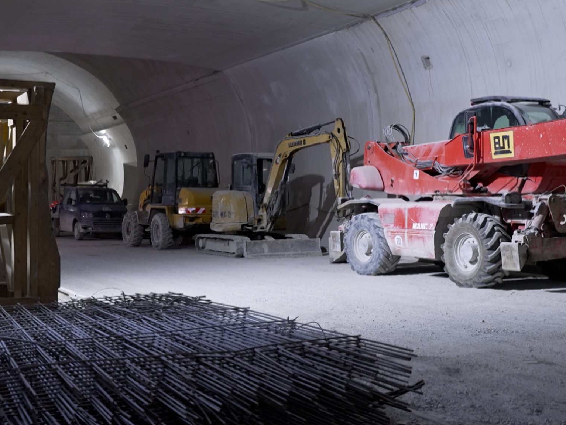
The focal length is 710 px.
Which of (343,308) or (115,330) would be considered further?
(343,308)

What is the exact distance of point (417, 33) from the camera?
12404 millimetres

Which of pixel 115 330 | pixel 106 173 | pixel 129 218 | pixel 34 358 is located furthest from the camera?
pixel 106 173

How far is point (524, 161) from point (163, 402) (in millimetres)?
7106

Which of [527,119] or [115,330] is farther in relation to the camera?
[527,119]

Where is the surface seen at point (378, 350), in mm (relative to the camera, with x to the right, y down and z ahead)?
(640, 919, 4745)

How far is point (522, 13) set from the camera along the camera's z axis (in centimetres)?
1056

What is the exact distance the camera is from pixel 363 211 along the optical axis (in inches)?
475

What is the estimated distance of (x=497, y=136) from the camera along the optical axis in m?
9.52

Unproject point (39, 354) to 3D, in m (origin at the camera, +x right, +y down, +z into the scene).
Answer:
(-1.55, 0.90, 4.50)

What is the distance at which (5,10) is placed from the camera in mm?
12446

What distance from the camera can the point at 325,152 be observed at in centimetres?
1600

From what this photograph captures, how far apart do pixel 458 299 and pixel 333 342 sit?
3.79 m

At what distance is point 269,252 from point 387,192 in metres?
3.07

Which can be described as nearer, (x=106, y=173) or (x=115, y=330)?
(x=115, y=330)

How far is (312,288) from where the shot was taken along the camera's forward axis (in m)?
9.27

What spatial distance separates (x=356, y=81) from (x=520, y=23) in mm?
4416

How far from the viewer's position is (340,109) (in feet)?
50.7

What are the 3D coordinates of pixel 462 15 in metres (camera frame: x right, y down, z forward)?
(2.84, -3.12, 11.33)

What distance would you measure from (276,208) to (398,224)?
14.8 feet

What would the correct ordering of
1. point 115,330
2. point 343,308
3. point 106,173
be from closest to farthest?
point 115,330 < point 343,308 < point 106,173

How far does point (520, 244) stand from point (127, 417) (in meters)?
6.31

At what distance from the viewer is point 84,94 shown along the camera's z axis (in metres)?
26.0
